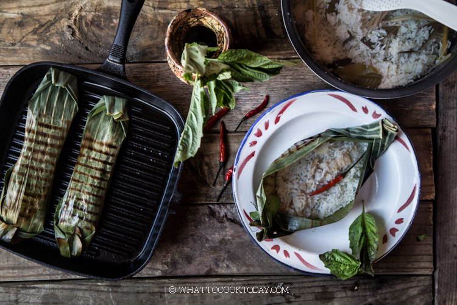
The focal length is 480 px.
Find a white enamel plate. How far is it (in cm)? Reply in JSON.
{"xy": [375, 193], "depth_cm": 69.6}
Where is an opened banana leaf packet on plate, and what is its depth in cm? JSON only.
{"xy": [318, 179], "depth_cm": 68.6}
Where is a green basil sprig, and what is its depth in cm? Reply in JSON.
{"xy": [217, 86], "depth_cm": 57.6}
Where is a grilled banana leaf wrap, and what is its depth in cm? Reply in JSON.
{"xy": [90, 176], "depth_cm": 69.1}
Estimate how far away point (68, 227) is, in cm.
69.3
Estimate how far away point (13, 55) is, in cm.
72.8
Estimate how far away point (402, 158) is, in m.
0.667
